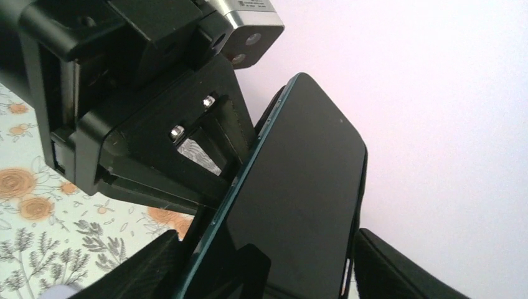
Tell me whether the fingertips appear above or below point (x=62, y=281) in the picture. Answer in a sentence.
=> The fingertips appear above point (x=62, y=281) in the picture.
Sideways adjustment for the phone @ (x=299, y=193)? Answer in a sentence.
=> The TCP must translate sideways to align with the phone @ (x=299, y=193), by 13 mm right.
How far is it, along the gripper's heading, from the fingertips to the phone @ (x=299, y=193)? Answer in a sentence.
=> Moving straight along its axis, the tool tip reaches the level of the phone @ (x=299, y=193) after 29 mm.
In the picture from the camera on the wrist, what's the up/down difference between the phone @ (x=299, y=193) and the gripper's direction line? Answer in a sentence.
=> The TCP, moving up or down in the tool frame to center on the phone @ (x=299, y=193), needs to go 3 mm up.
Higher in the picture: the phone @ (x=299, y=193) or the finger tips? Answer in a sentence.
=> The phone @ (x=299, y=193) is higher in the picture.
